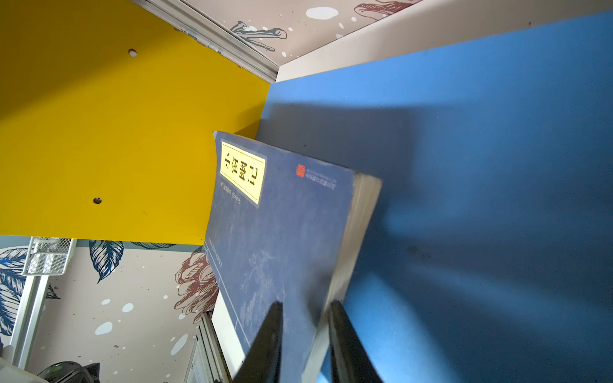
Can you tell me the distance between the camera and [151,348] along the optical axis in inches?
24.10

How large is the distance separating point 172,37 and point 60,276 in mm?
592

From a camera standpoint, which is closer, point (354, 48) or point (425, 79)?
point (425, 79)

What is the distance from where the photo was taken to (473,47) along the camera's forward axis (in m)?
0.10

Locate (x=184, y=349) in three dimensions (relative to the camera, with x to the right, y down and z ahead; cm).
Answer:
(-37.5, 46.8, 66.9)

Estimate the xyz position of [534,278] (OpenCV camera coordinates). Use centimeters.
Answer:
(7.5, 2.7, 7.0)

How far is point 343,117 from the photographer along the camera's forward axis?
0.500 feet

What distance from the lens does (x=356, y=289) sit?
120 mm

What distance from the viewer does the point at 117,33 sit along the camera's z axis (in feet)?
0.58

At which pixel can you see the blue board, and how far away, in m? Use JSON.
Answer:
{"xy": [465, 133], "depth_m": 0.093}

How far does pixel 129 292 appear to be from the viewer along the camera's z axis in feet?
1.83

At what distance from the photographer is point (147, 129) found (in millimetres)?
204

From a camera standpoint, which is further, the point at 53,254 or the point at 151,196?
the point at 53,254

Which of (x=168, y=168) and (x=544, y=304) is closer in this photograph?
(x=544, y=304)

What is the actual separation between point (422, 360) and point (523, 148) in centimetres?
8.7

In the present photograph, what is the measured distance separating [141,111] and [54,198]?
97mm

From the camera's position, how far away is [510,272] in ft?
0.24

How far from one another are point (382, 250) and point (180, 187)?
214mm
